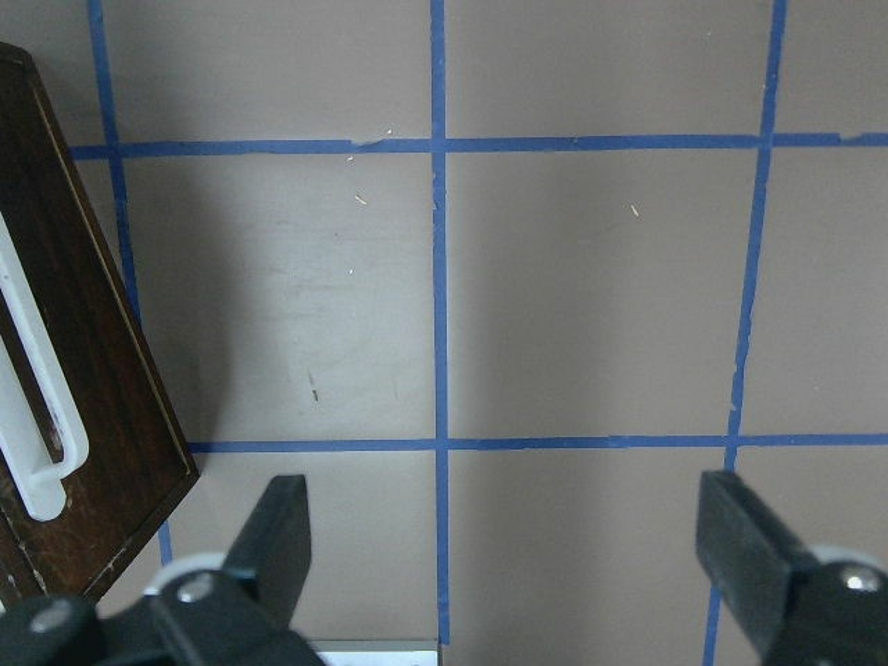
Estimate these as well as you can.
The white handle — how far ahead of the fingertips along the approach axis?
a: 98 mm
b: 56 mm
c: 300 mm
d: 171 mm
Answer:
d
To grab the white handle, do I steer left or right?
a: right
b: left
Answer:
b
